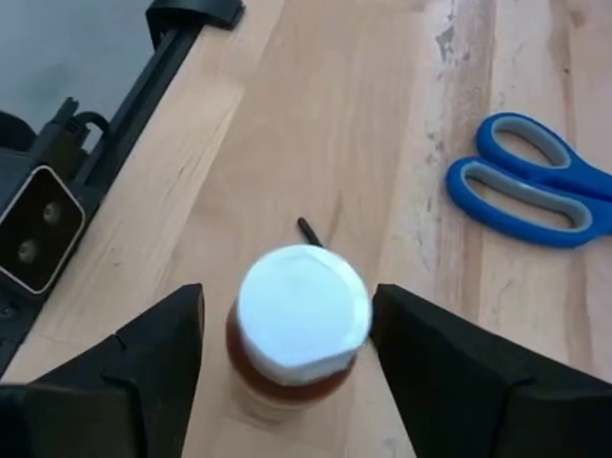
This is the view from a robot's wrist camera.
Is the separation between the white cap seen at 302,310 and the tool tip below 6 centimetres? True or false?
True.

